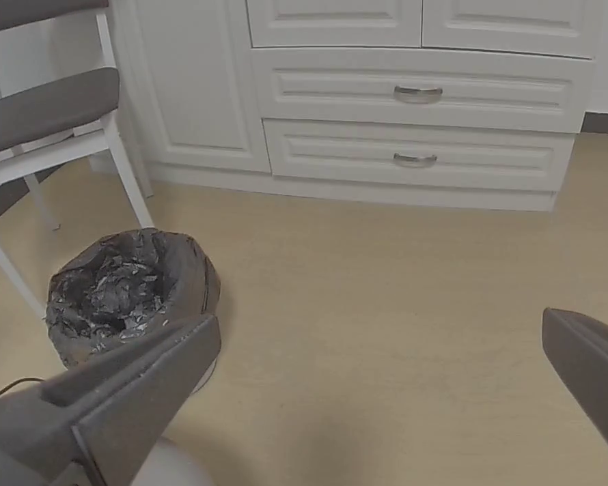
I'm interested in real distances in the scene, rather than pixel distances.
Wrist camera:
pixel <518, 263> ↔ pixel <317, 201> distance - 22.5 in
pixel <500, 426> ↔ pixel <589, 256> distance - 19.5 in
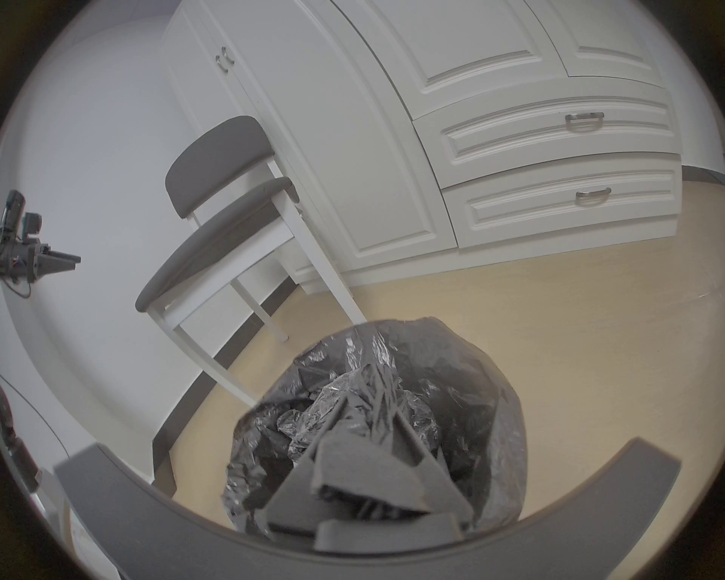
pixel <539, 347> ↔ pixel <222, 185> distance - 36.8 in
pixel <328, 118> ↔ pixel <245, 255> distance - 17.6 in
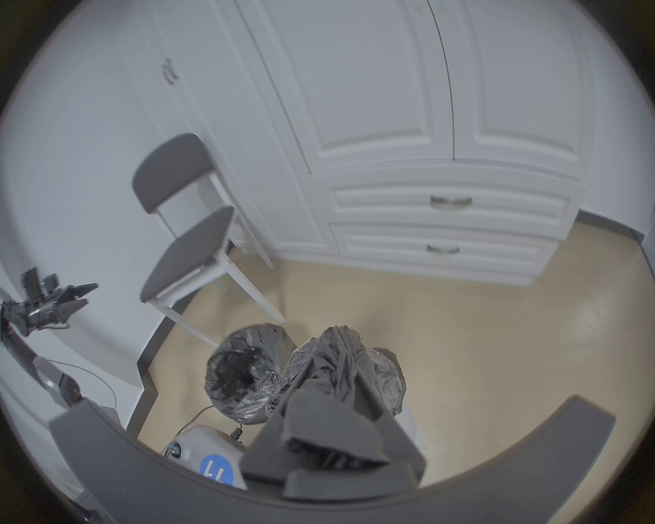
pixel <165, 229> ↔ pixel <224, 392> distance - 29.2 in
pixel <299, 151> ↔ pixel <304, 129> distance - 2.8 in
